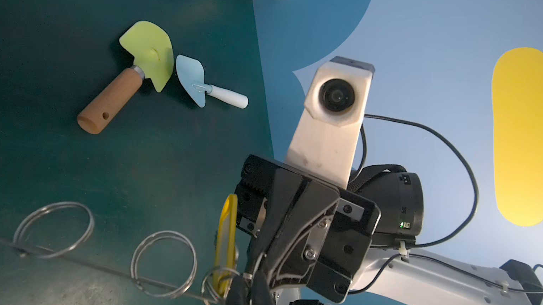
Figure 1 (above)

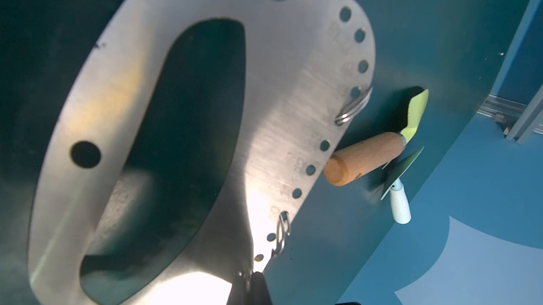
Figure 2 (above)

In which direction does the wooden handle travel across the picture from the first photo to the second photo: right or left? Right.
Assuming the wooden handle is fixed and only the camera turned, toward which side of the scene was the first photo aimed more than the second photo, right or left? Right.
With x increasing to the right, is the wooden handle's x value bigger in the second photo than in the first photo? Yes.
